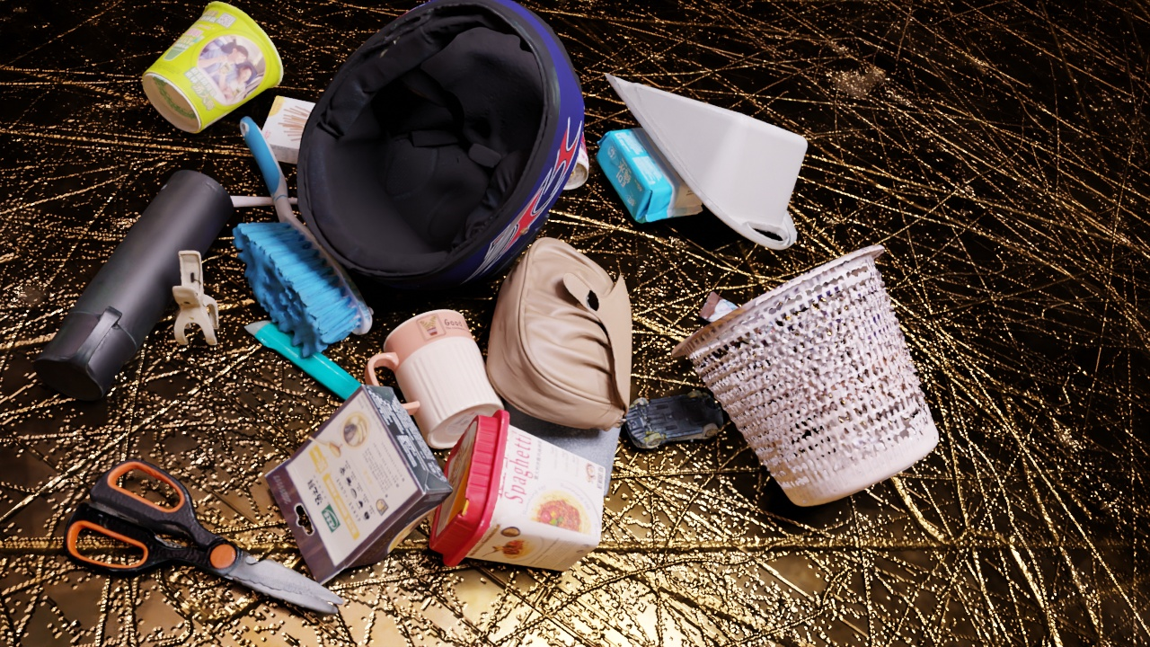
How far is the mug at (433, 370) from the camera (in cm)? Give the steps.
Edges: (397, 327), (470, 423)
True size parallel to the image plane ~ 11.2 cm
Apparent size = sqrt((470 - 397)**2 + (423 - 327)**2) = 121 px
Focal length ~ 820 px
Depth = focal length * true size / apparent size = 820 * 11.2 / 121 = 75.9 cm
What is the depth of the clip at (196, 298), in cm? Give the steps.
Edges: (183, 250), (186, 344)
True size parallel to the image plane ~ 8.6 cm
Apparent size = sqrt((186 - 183)**2 + (344 - 250)**2) = 94 px
Depth = focal length * true size / apparent size = 820 * 8.6 / 94 = 75.0 cm
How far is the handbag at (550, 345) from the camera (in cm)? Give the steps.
Edges: (559, 239), (559, 425)
True size parallel to the image plane ~ 18.3 cm
Apparent size = 425 - 239 = 186 px
Depth = focal length * true size / apparent size = 820 * 18.3 / 186 = 80.7 cm
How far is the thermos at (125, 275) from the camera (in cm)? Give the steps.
Edges: (211, 177), (59, 391)
True size parallel to the image plane ~ 24.5 cm
Apparent size = sqrt((211 - 59)**2 + (391 - 177)**2) = 262 px
Depth = focal length * true size / apparent size = 820 * 24.5 / 262 = 76.7 cm
